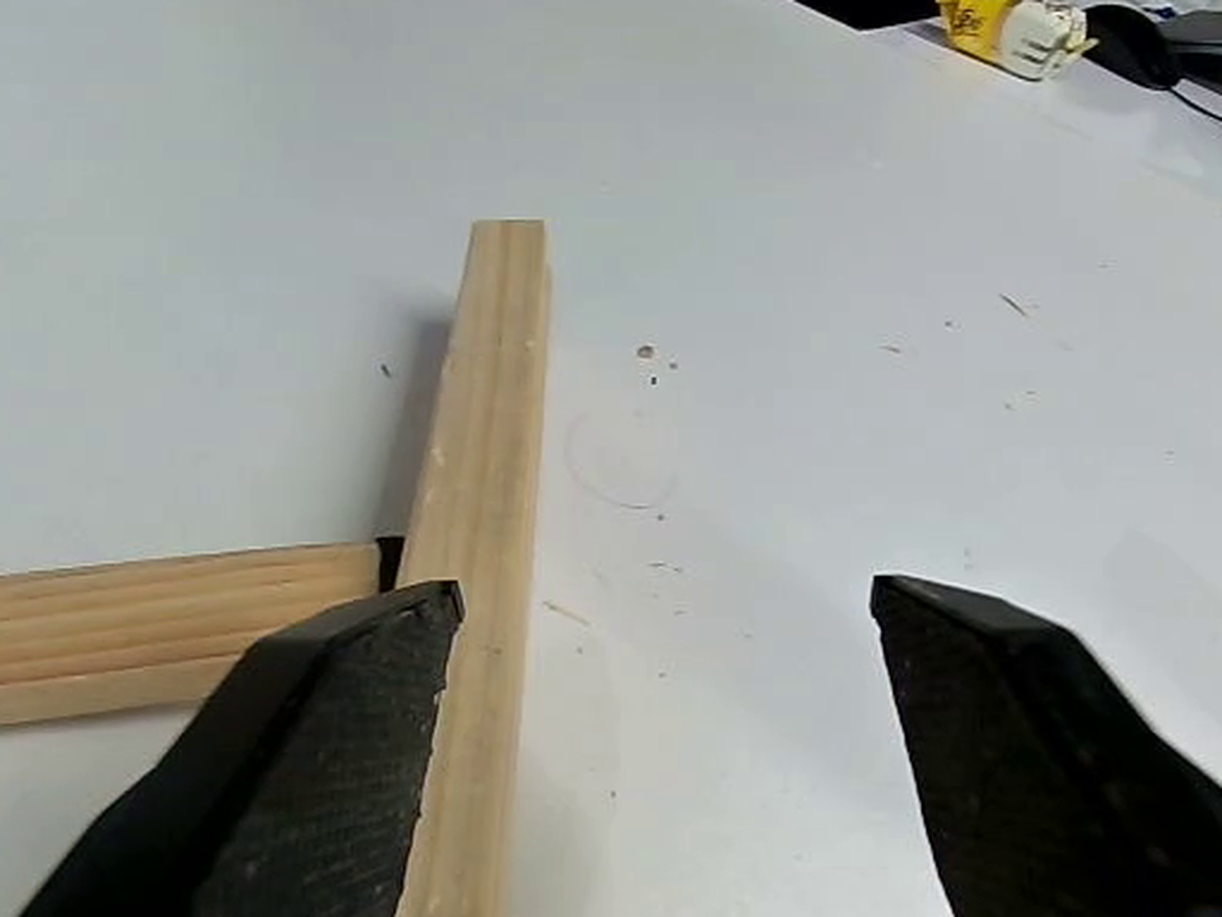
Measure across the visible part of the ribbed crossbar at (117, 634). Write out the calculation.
Real size ≈ 2.8 cm
Edge pixels: (109, 564), (126, 713)
Size in pixels = √((126 - 109)² + (713 - 564)²) = 150 px
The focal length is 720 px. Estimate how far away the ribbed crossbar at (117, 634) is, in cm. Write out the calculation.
Depth = focal length · real size / size in pixels = 720 · 2.8 / 150 = 13.4 cm
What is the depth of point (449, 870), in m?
0.10
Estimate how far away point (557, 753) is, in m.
0.14
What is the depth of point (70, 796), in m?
0.12
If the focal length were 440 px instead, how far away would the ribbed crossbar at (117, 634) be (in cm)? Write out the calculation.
Depth = focal length · real size / size in pixels = 440 · 2.8 / 150 = 8.2 cm
